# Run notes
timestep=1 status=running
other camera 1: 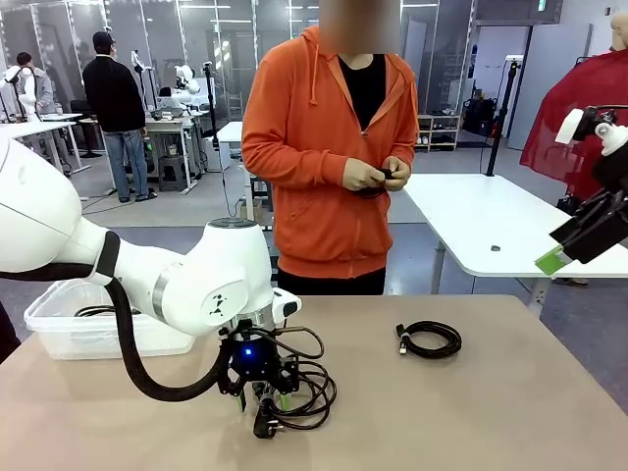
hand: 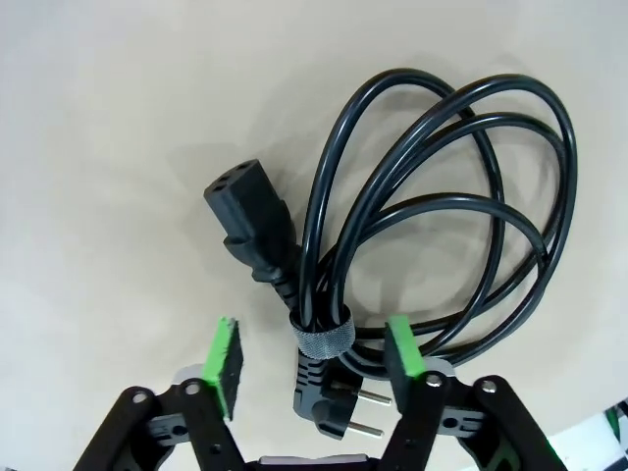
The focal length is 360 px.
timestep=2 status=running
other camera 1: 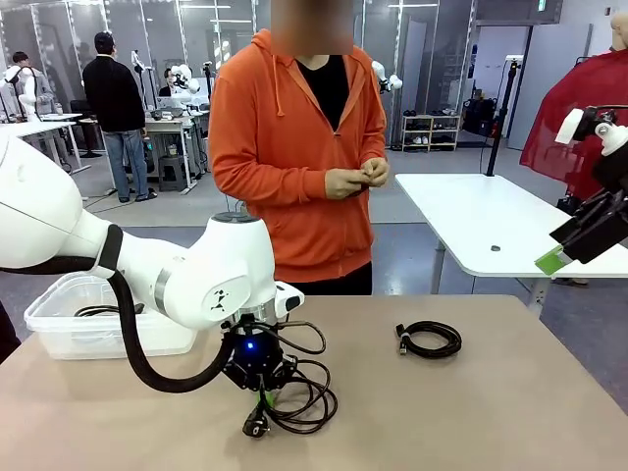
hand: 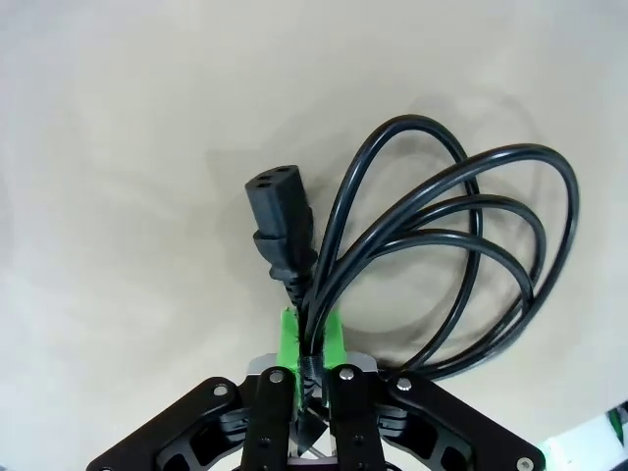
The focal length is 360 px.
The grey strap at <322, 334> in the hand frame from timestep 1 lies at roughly 0.13 metres from the camera.
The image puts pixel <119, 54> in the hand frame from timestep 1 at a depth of 0.11 metres.
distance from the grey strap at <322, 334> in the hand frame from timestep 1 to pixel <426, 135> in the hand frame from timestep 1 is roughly 0.08 metres
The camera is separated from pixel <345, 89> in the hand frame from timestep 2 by 0.13 metres.
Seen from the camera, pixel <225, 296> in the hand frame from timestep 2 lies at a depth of 0.16 metres.
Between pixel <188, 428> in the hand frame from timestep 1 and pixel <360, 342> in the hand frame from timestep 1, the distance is 0.10 metres.
